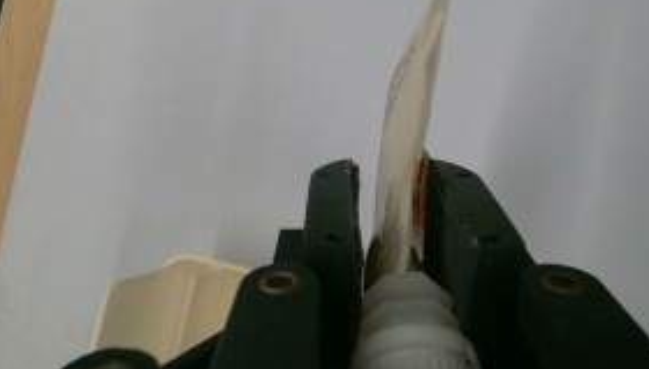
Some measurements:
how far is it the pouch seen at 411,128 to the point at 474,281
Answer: 4 centimeters
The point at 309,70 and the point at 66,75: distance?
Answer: 22 centimeters
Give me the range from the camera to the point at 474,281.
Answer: 8 centimeters
